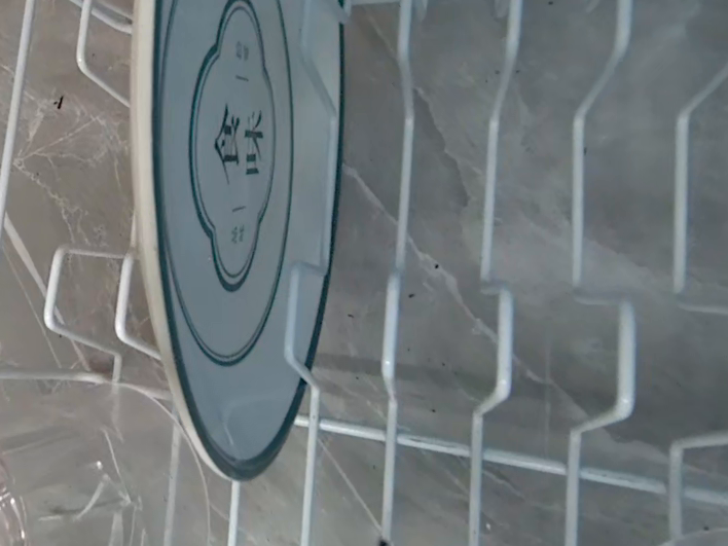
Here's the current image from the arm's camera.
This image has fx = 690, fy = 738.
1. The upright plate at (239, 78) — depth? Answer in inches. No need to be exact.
Its depth is about 7in.
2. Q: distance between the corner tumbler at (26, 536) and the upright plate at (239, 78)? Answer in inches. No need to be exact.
It's about 5in.
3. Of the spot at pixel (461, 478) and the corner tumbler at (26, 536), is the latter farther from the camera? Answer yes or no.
no
